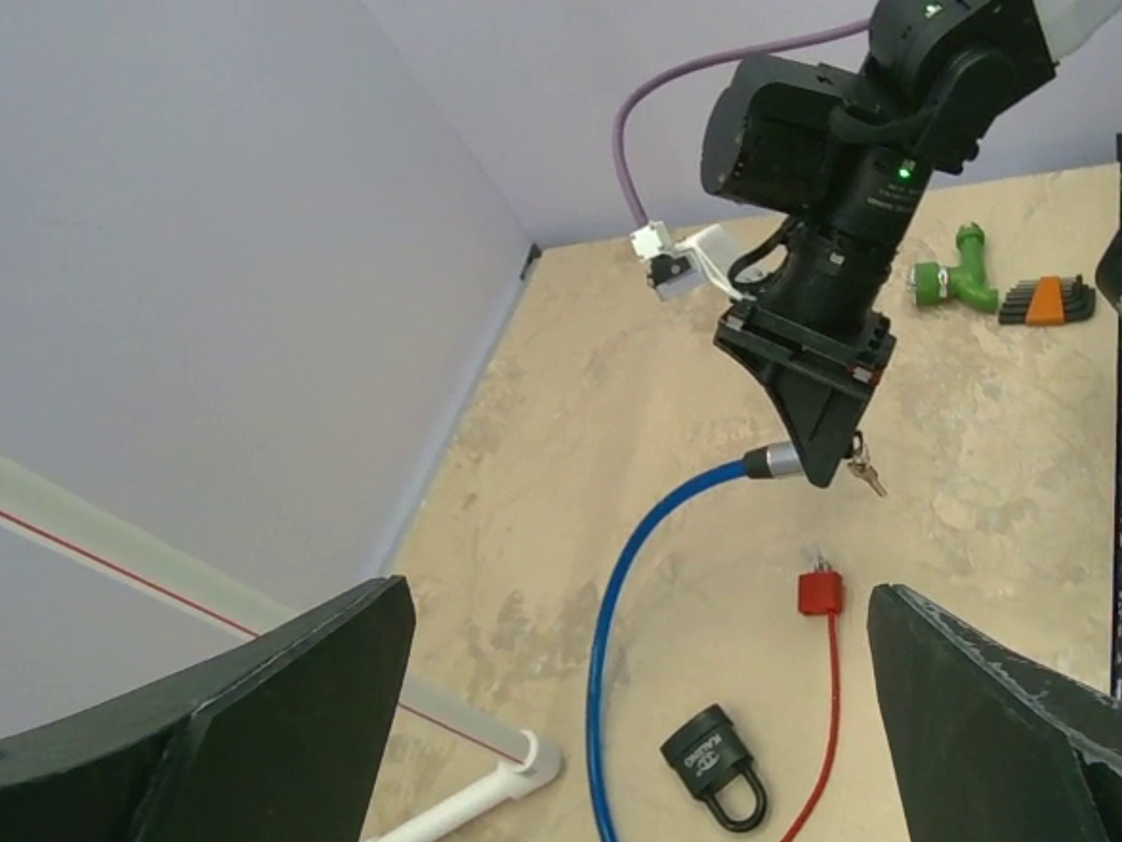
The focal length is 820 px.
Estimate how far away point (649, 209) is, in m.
1.045
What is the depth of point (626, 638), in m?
0.720
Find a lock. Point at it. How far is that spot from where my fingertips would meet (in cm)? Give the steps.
Where the fingertips would meet: at (636, 600), depth ≈ 14.8 cm
Lock: at (705, 753), depth ≈ 60.3 cm
Ahead = object depth - fingertip depth = 60.3 - 14.8 = 45.5 cm
Right of the fingertips ≈ 2.6 cm
Down from the fingertips ≈ 18.7 cm
Total distance = √(ahead² + right² + down²) = √(45.5² + 2.6² + 18.7²) = 49.3 cm
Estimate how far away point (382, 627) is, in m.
0.134
